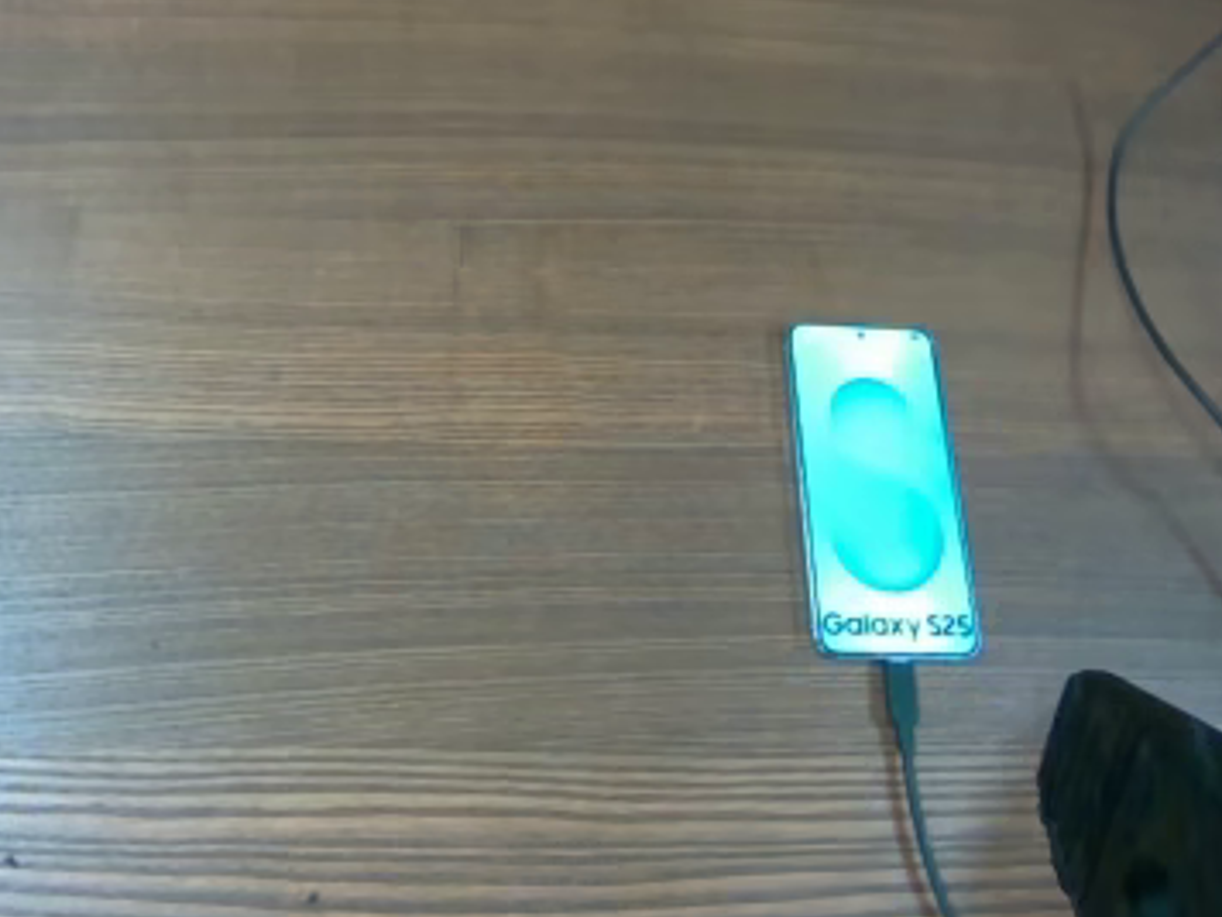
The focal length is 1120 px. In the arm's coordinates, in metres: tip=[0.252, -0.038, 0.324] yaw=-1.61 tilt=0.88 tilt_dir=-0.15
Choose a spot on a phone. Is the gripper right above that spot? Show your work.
Phone: pixel (877, 472)
Spot straight below the gripper: (372, 807)
Gap right in the picture ~ 0.207 m
Gap up in the picture ~ 0.136 m
Picture right, in the arm's axes = (cos(yaw), sin(yaw)) = (cos(-1.61), sin(-1.61)) = (-0.039, -0.999)
Picture up, in the arm's axes = (-sin(yaw), cos(yaw)) = (0.999, -0.039)
Move = gap right * picture right + gap up * picture up = 0.207 * (-0.039, -0.999) + 0.136 * (0.999, -0.039) = (0.128, -0.212) m
Goal = tip + move = (0.252, -0.038) + (0.128, -0.212) = (0.380, -0.250) m
Distance to move = sqrt(0.128**2 + (-0.212)**2) = 0.248 m
Lined up (within 0.02 m)? 0.248 >= 0.02, so no
